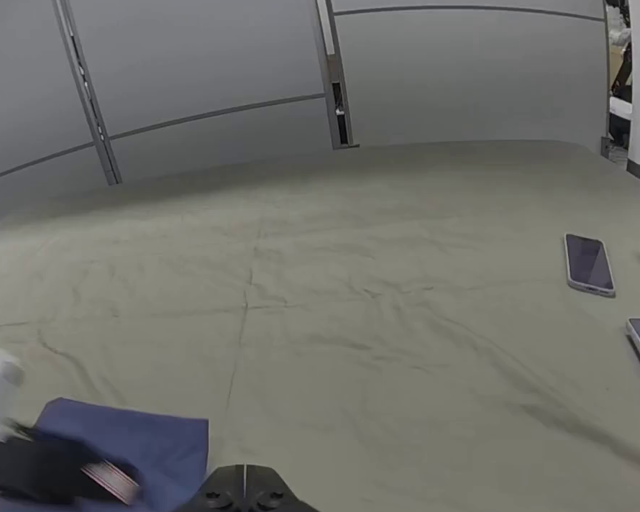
The depth offset of the surface at x=48, y=6 relative to the surface at x=26, y=420 is 89 cm.
Relative to the surface at x=416, y=195, the surface at x=451, y=119 is further back by 72 cm.
Looking through the camera, the surface at x=155, y=121 is about 157 cm away.
The distance separating the surface at x=219, y=241 and the surface at x=451, y=119 is roughly 120 cm.
